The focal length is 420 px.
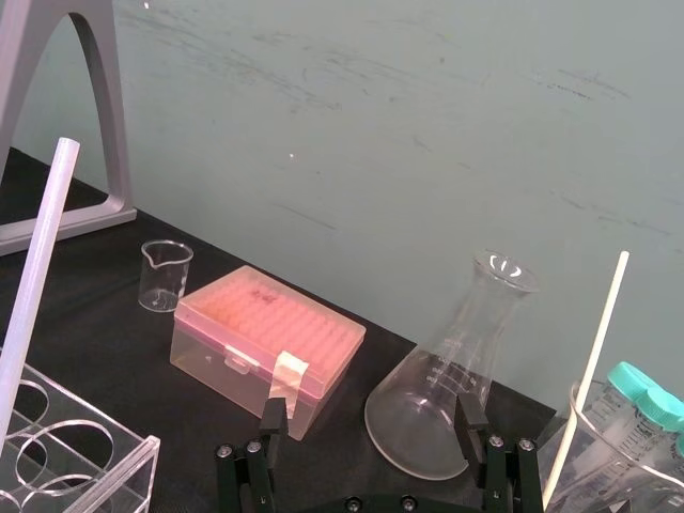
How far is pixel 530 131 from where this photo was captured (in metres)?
0.563

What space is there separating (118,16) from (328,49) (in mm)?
385

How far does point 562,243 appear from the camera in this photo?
594mm

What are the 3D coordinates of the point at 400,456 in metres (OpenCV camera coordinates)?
(0.036, 0.130, 0.282)

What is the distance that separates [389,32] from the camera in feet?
1.902

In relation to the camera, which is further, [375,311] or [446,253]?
[375,311]

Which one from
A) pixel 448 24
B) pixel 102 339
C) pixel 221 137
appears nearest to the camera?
pixel 102 339

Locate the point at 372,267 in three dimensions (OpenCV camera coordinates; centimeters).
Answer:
(4.4, 0.7, 70.4)

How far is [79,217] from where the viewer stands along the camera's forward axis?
1.329 feet

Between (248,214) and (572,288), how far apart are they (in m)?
0.537

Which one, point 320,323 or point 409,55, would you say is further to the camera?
point 409,55

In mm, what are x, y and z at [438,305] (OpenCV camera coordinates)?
(150, 68, 685)

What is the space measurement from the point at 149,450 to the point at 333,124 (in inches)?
22.22

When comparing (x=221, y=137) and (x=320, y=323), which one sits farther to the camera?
(x=221, y=137)

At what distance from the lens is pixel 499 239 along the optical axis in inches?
24.45

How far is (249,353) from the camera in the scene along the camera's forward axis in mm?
268

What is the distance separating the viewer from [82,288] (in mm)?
340

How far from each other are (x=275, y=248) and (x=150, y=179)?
282 mm

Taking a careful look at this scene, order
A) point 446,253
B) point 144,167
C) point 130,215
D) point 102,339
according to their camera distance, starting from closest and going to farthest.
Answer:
1. point 102,339
2. point 130,215
3. point 446,253
4. point 144,167

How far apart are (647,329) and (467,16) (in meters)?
0.499

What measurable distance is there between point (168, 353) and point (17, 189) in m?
0.290

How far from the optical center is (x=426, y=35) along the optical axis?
0.566 meters

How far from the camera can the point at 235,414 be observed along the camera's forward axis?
11.09 inches
